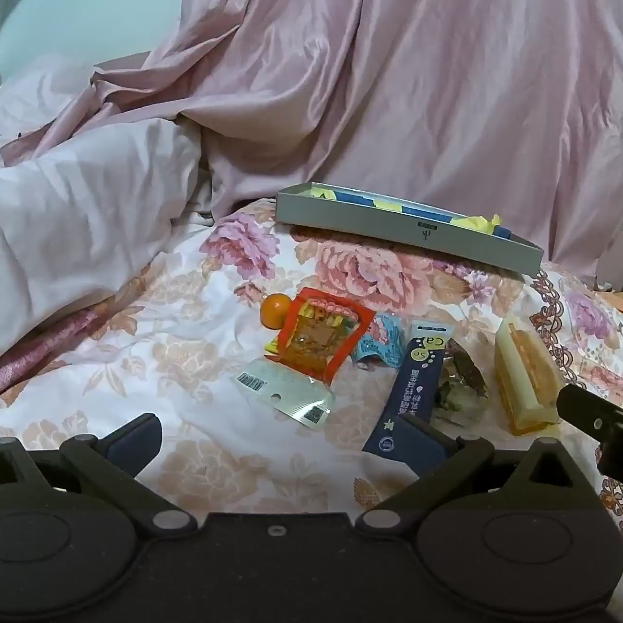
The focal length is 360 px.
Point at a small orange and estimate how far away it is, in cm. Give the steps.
Position in the image: (274, 310)
Endpoints: (268, 328), (279, 293)
Span in pixels = √((279 − 268)² + (328 − 293)²) = 37 px
True span ≈ 3.6 cm
Depth = focal length × true span / span in pixels = 360 × 3.6 / 37 = 35.0 cm
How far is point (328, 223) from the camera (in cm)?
40.2
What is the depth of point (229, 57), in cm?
49.8
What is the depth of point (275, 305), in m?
0.347
